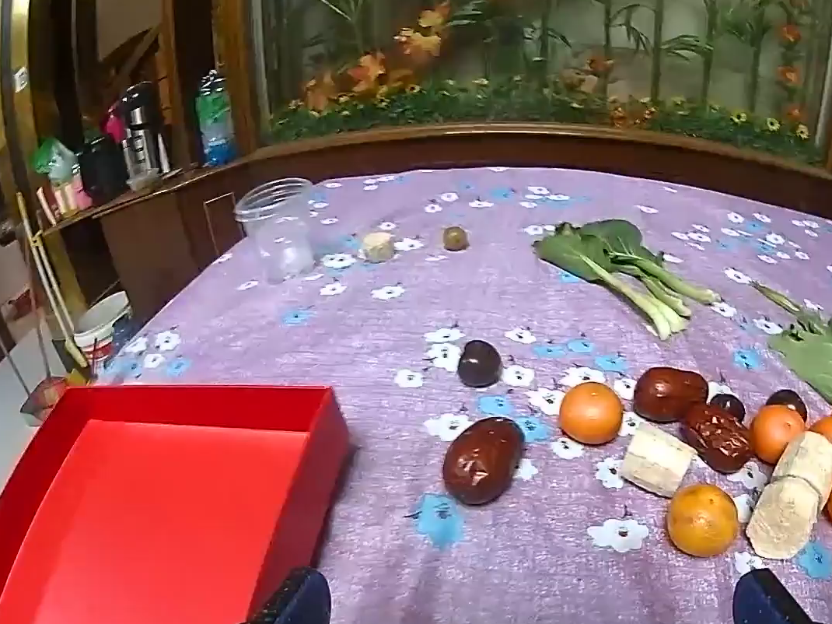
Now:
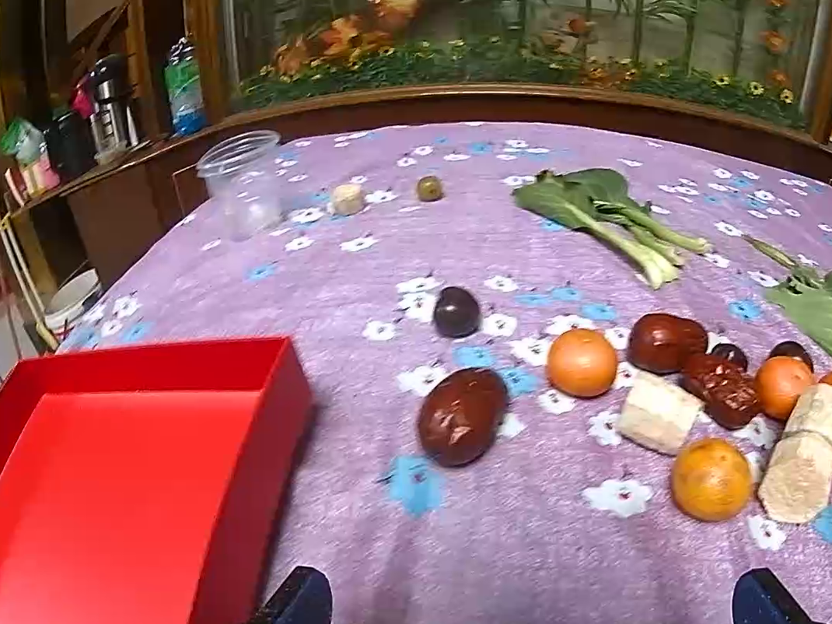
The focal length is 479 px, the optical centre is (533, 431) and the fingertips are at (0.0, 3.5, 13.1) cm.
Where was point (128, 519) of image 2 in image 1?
[177, 541]
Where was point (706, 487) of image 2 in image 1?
[695, 527]
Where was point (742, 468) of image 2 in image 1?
[729, 511]
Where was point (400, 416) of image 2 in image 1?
[427, 459]
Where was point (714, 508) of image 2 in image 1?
[703, 545]
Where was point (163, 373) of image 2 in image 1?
[211, 411]
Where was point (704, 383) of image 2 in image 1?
[701, 432]
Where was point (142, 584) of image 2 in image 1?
[191, 604]
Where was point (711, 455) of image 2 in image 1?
[701, 499]
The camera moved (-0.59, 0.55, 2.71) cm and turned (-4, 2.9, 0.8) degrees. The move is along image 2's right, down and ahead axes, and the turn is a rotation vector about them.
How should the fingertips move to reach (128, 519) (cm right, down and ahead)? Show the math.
Match in image 1: (177, 541)
Lens distortion: too large to triangulate
Depth by eye ≈ 15.2 cm
Right of the camera ≈ -17.9 cm
Down from the camera ≈ 3.9 cm
From the fingertips = (right, down, depth) - fingertips = (-17.9, 3.9, 15.2) - (0.0, 3.5, 13.1) = (-17.9, 0.4, 2.1) cm
If I closed now, would that point be between the fingertips? no
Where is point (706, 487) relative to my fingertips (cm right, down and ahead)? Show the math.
Match in image 1: (695, 527)
Lens distortion: small
Without the rotation = (695, 527) rotated by (4, -2.9, -0.8) degrees = (668, 489)
Shift in x = 668 - 706 = -38 px
Pixels from centre = 668 - 533 = 135 px
Depth = (focal length × move right - pixels from centre × move ahead) / shift = (479 × (-0.59) - 135 × 2.71) / (-38) = (-282.61 - 365.85) / (-38) = -648.46 / (-38) = 17.1 cm
Right of the camera ≈ 6.5 cm
Down from the camera ≈ 2.1 cm
From the fingertips = (right, down, depth) - fingertips = (6.5, 2.1, 17.1) - (0.0, 3.5, 13.1) = (6.5, -1.4, 4.0) cm
If I closed now, would that point be between the fingertips? no
